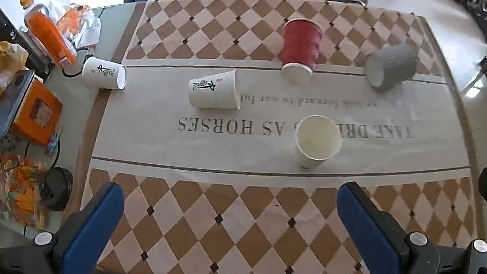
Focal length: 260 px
Would nudging the white paper cup at (214,90) leftward in the camera's view give it more room from the white printed cup at (99,74)? Answer: no
To bring the white printed cup at (99,74) into the middle of the view after focusing on the white paper cup at (214,90), should I tell the operator to pan right or left? Answer: left
